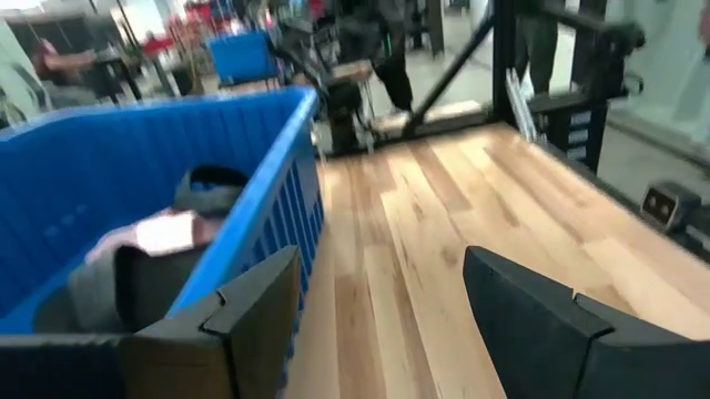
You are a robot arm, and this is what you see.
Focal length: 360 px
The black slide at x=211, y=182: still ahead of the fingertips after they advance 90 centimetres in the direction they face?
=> no
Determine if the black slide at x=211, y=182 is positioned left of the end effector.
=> yes
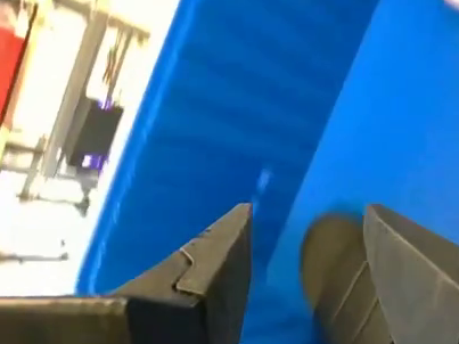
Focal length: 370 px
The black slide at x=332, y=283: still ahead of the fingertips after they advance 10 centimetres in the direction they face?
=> yes
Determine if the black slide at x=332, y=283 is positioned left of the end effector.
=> no
